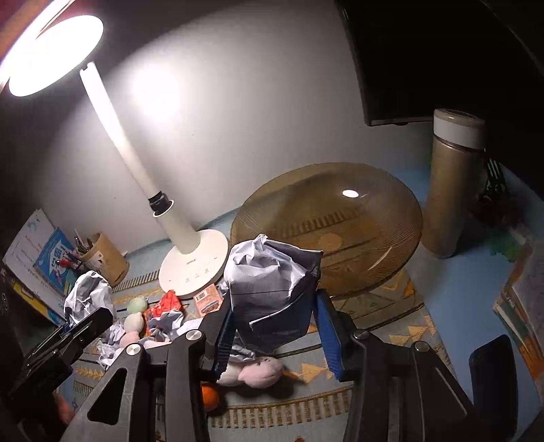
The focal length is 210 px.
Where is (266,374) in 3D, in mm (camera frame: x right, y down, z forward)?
(-7, 130, 174)

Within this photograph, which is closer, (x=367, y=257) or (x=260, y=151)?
(x=367, y=257)

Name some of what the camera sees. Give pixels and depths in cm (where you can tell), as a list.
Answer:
- phone (493, 367)
- plate (326, 221): 34.2 cm
- thermos (452, 190)

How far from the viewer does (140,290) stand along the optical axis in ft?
1.240

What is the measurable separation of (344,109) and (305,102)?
7.3 centimetres

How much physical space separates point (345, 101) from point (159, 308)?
0.471 m

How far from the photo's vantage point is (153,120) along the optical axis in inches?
10.97

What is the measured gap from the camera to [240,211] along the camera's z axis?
325 millimetres

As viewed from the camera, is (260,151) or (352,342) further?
(260,151)

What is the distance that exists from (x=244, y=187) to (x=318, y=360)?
1.063 feet

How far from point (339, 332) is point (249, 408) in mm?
198

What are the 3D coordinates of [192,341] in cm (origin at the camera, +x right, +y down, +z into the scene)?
(-3.1, 3.8, 6.9)

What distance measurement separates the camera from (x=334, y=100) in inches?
11.48

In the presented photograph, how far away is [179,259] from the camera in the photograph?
14.92 inches

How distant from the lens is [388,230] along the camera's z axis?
267 millimetres

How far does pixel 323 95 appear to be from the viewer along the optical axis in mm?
285

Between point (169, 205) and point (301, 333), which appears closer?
point (301, 333)

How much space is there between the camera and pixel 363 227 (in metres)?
0.302
